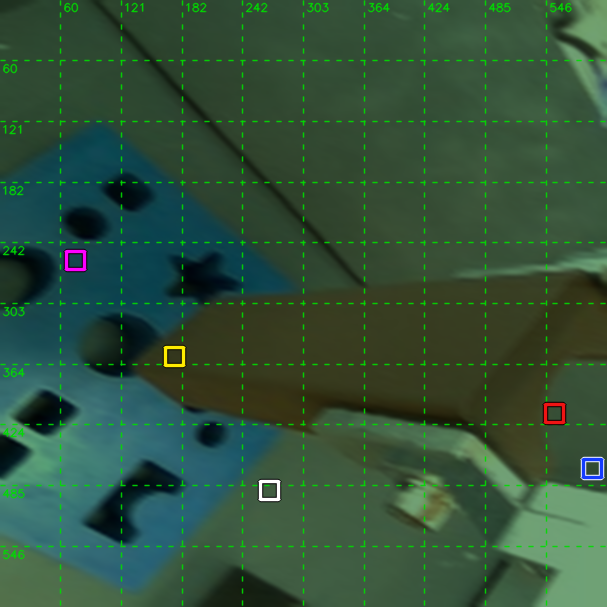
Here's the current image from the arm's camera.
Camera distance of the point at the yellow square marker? ~20.5 centimetres
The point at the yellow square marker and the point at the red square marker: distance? ~45.6 centimetres
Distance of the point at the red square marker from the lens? ~56.7 centimetres
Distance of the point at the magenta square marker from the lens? ~33.5 centimetres
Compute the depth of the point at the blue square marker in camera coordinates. ~59.1 centimetres
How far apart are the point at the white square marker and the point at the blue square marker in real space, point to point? ~32.4 centimetres
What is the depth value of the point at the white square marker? ~44.3 centimetres
